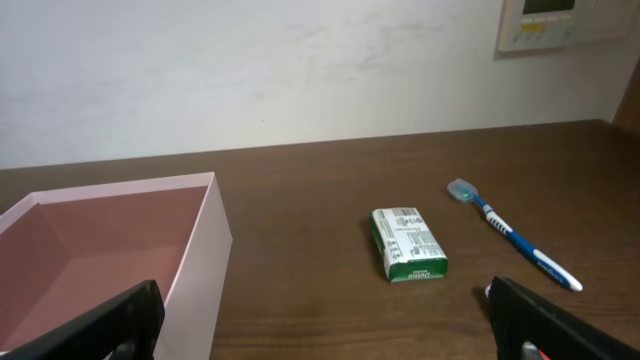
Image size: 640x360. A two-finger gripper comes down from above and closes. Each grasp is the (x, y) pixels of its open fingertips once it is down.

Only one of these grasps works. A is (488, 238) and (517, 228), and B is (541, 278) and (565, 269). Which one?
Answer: A

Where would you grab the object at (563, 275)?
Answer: [[469, 226], [517, 223]]

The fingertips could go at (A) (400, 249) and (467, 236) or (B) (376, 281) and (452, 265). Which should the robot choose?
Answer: B

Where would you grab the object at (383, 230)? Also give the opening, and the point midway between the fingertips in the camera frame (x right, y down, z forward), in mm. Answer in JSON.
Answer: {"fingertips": [[357, 238], [431, 226]], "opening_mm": 87, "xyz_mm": [88, 61, 368]}

